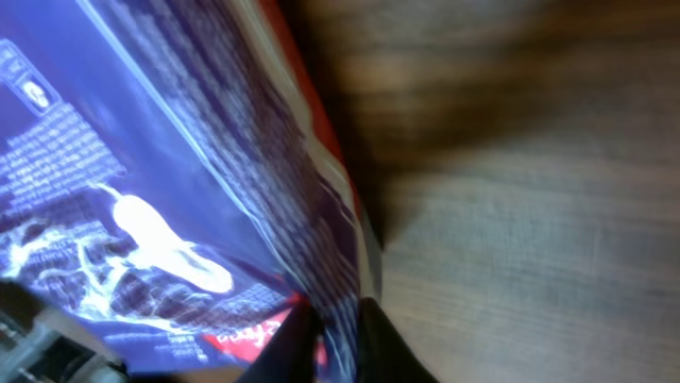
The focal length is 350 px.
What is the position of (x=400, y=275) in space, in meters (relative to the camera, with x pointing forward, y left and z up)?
(0.134, -0.024, -0.033)

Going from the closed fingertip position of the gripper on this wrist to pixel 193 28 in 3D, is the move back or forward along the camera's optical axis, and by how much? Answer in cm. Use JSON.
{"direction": "back", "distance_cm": 2.0}

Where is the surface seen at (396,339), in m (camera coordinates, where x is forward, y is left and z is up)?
(0.068, -0.012, -0.030)

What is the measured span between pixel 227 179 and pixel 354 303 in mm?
45

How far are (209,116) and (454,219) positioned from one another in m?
0.077

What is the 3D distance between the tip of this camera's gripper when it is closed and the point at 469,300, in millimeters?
58

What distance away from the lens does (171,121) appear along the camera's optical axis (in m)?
0.086

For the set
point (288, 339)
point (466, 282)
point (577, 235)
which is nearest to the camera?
point (288, 339)

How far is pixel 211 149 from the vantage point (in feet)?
0.280

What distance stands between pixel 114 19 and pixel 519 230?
0.116 m

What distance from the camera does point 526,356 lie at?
12.9 centimetres

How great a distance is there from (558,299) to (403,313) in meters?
0.060

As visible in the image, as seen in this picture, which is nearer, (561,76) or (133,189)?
(561,76)

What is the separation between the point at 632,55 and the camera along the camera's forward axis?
0.067 metres

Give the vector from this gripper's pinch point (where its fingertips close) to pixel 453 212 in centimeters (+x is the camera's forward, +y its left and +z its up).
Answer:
(1.2, -3.6, 2.8)

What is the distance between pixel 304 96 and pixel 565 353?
0.409 ft

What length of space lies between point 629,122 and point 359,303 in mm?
74

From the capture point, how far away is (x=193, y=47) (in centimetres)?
7.6

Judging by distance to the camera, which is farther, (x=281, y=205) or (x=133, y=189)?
(x=133, y=189)

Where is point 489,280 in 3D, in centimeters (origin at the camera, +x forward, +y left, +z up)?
(11.6, -5.1, -3.1)

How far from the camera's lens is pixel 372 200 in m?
0.118

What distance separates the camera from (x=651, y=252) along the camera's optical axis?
3.44 inches

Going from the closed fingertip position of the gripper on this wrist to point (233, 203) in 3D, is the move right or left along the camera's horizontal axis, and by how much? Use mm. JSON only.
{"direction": "left", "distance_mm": 27}

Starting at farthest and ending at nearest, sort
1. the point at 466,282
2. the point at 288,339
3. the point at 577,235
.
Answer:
the point at 466,282
the point at 577,235
the point at 288,339

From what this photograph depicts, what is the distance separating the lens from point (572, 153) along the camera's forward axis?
82 millimetres

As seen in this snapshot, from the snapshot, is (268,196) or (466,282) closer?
(268,196)

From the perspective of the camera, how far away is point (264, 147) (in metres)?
0.085
